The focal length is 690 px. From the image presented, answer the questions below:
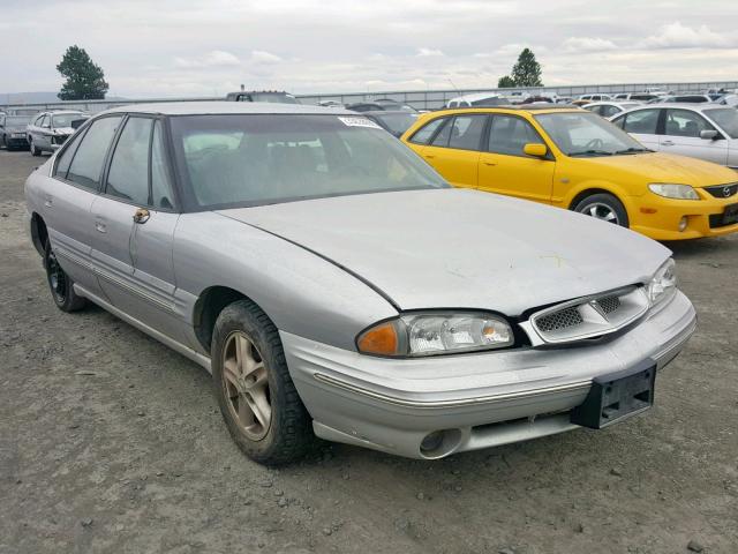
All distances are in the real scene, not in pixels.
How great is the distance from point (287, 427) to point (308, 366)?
351mm

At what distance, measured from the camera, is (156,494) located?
269cm

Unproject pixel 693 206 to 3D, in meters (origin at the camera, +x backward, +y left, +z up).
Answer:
(-6.40, -2.99, 0.65)

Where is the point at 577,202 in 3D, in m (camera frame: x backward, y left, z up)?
(-6.99, -2.10, 0.75)

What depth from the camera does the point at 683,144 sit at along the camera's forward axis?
31.5ft

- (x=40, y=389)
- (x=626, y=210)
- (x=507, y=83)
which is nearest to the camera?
(x=40, y=389)

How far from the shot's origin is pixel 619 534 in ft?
7.82

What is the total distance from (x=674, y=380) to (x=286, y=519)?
226cm

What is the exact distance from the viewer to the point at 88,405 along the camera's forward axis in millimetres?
3525

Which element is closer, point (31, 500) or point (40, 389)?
point (31, 500)

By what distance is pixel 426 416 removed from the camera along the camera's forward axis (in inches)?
87.1

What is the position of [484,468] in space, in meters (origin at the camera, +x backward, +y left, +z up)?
(-2.84, -0.47, -0.78)

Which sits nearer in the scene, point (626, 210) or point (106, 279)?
point (106, 279)

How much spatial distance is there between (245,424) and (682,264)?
4838 millimetres

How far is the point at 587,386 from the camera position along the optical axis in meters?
2.37

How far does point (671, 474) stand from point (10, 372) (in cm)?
351

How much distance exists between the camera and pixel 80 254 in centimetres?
419

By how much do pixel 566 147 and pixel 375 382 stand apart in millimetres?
5560

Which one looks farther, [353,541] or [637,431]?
[637,431]

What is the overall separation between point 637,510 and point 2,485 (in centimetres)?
245

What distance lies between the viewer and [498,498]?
2623mm

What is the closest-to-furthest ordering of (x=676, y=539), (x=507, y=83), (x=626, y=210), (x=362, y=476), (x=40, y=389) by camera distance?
(x=676, y=539) → (x=362, y=476) → (x=40, y=389) → (x=626, y=210) → (x=507, y=83)

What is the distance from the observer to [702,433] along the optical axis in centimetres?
308
